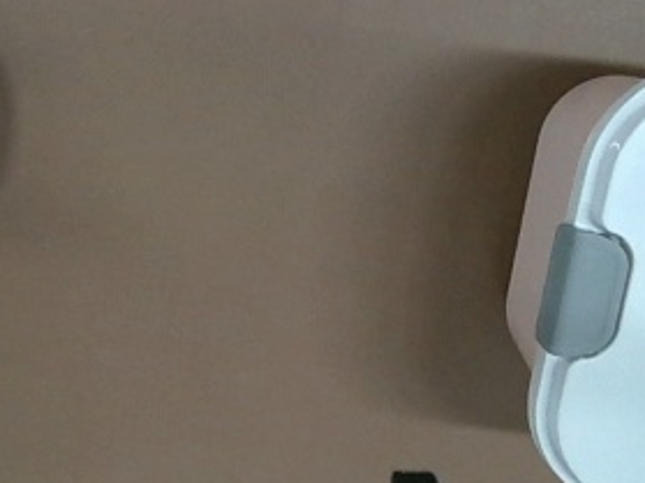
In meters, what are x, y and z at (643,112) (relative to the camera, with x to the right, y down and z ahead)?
(0.147, -0.061, 0.437)

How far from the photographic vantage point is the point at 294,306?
2.010 ft

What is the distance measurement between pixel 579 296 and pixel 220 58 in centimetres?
25.1

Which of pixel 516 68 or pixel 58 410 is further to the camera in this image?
pixel 58 410

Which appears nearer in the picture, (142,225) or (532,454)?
(142,225)

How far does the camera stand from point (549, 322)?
467mm

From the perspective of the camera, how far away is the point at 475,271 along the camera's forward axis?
61.9 cm

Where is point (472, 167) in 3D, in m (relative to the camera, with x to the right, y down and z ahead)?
(0.095, -0.049, 0.596)

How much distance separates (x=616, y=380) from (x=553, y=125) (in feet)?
0.520

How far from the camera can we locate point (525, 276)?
0.550 m

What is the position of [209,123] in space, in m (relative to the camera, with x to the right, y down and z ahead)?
(-0.073, -0.075, 0.566)

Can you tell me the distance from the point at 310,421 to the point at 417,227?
15.6 cm

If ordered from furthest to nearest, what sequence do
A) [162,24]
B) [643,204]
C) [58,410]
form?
[58,410] > [162,24] > [643,204]

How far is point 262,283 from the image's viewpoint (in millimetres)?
605

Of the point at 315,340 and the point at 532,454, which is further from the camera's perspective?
the point at 532,454

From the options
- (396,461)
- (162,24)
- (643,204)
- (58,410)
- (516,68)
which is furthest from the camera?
(396,461)

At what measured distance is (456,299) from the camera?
2.048 ft

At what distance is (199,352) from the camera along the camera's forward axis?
2.021ft

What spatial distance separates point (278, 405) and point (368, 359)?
0.229 feet

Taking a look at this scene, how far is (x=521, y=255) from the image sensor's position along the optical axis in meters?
0.585

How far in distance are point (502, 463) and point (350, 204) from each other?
0.219 meters

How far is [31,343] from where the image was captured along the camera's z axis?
600 millimetres

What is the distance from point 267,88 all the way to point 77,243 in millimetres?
162
